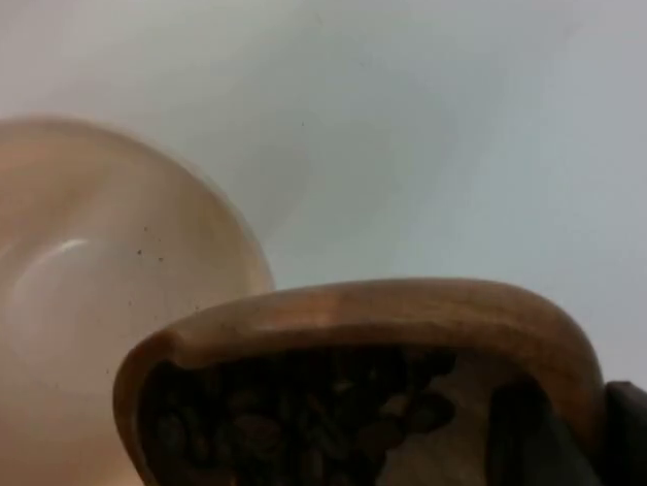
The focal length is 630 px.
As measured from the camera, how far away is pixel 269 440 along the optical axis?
0.119 m

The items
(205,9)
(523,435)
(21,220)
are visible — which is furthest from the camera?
(205,9)

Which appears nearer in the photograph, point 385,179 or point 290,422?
point 290,422

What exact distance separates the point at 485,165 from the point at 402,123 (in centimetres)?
6.2

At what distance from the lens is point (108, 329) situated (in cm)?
33.9

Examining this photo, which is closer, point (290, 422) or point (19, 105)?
point (290, 422)

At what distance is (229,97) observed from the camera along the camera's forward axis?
36.5 centimetres

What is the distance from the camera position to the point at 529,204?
411 millimetres

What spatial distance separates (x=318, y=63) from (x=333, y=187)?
0.074 metres

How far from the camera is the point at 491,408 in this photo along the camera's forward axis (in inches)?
4.52

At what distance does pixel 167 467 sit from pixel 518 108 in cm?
35.2

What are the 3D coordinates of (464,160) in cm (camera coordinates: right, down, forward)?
(8.9, -5.2, 40.1)

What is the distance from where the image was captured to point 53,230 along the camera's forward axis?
336 mm

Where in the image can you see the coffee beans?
(304,417)

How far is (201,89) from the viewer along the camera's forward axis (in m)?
0.362

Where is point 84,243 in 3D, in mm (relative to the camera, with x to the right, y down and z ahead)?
(-128, 0, 340)

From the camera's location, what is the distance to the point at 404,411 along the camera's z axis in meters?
0.113

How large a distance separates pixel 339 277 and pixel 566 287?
15.5 cm
